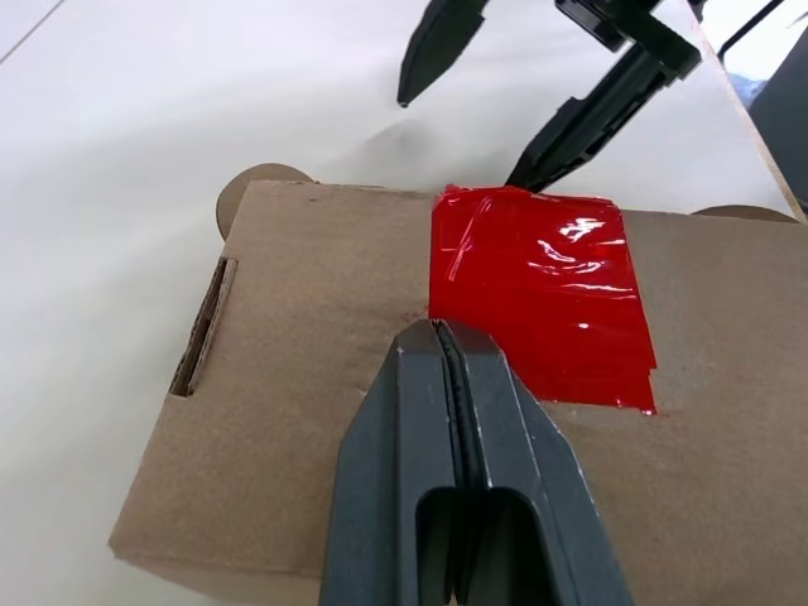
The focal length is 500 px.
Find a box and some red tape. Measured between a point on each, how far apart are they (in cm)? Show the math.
Box: pixel (700, 486), depth ≈ 9.0 cm
Red tape: pixel (532, 268), depth ≈ 11.5 cm
Difference across the image ≈ 4.9 cm
Depth difference = 11.5 - 9.0 = 2.5 cm
Straight-line distance = √(difference across the image² + depth difference²) = √(4.9² + 2.5²) = 5.5 cm
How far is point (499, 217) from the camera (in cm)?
12.3
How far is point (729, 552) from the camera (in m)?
0.084
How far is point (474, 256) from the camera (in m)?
0.116
